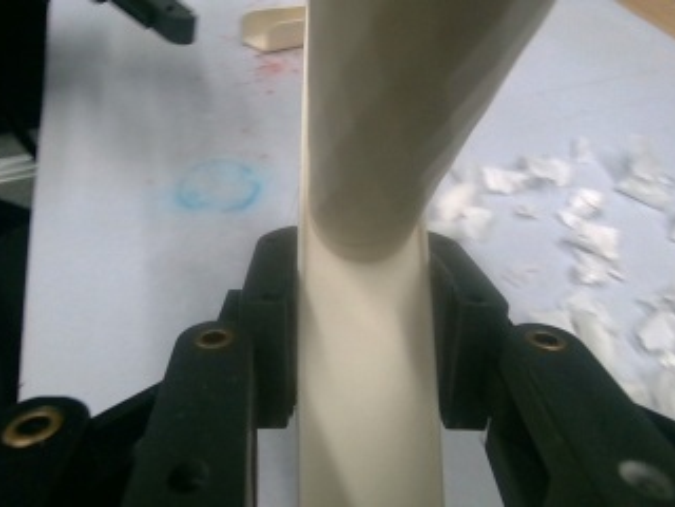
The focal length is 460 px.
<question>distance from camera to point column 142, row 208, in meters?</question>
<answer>0.257 meters.</answer>
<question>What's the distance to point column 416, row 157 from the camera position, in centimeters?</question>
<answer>7.1 centimeters.</answer>
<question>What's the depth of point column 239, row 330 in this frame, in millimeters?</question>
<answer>73 millimeters.</answer>
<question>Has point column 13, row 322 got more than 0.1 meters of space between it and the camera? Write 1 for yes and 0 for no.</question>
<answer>1</answer>
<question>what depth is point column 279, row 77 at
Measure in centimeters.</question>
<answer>33.9 centimeters.</answer>
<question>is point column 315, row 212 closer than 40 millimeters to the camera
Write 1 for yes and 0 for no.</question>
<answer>0</answer>
